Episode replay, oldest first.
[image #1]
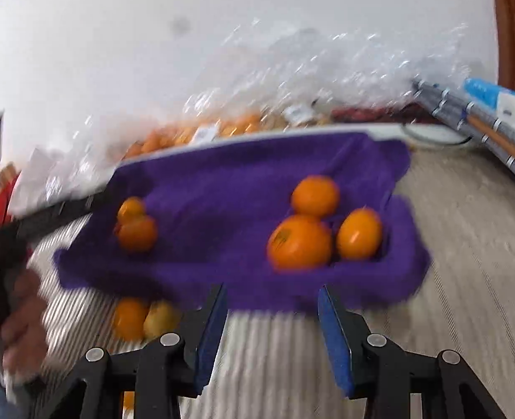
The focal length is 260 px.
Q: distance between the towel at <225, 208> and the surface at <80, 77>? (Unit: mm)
532
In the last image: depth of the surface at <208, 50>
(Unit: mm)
413
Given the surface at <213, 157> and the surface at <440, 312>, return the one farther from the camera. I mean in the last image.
surface at <213, 157>
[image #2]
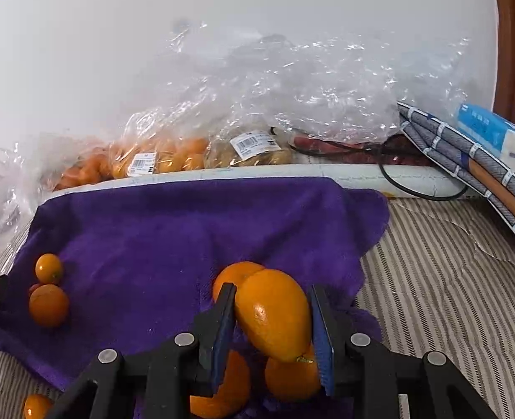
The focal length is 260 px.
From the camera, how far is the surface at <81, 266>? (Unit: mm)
215
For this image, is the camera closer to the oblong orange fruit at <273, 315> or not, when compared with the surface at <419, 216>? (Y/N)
Y.
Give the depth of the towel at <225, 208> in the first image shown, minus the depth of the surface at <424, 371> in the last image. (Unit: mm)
216
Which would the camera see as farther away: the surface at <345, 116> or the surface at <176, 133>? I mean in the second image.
surface at <176, 133>
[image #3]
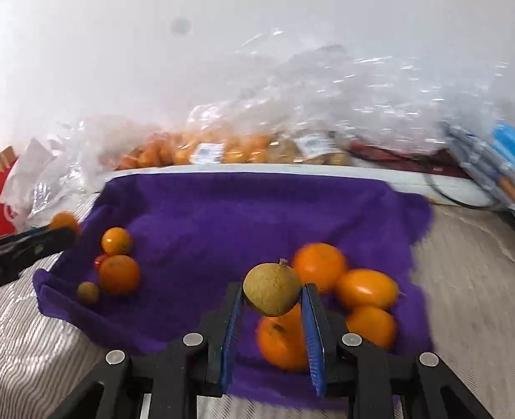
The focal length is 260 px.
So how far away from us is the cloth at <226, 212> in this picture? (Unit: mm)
285
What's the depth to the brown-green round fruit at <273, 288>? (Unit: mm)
109
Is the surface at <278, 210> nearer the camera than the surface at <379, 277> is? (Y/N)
N.
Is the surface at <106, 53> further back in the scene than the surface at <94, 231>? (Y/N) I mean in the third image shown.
Y.
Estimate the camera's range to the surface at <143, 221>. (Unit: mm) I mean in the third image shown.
299
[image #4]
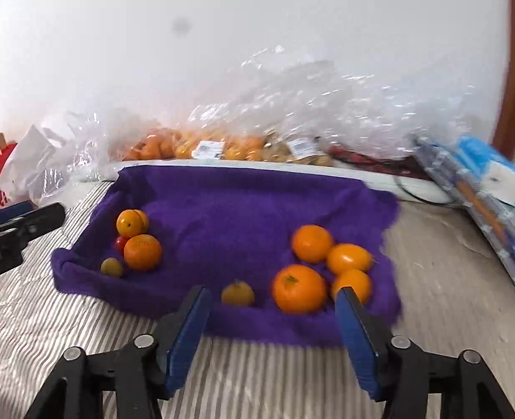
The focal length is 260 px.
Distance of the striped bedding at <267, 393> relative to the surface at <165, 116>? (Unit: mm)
514
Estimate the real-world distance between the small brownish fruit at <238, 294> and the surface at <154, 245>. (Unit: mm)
107
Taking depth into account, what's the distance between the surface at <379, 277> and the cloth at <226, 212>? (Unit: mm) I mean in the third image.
180
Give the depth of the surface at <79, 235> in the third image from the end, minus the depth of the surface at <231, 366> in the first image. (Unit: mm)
114
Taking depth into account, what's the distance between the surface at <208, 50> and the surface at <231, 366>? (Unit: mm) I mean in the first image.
489
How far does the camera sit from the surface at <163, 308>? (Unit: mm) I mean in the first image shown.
167
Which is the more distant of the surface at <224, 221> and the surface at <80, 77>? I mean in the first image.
surface at <80, 77>
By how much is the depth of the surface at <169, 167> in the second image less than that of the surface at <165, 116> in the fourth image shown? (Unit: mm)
188
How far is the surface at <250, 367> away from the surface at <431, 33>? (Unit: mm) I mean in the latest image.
599
